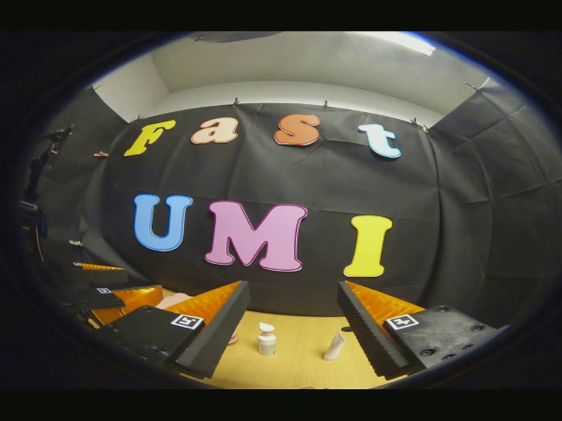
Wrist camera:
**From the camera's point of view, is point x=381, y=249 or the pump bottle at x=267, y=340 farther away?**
Point x=381, y=249.

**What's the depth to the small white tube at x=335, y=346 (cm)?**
34.8 centimeters.

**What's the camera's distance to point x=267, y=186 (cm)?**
70.1 centimeters.

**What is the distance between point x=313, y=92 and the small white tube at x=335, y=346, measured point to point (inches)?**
83.7 inches.

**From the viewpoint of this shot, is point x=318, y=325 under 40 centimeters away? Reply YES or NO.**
NO.

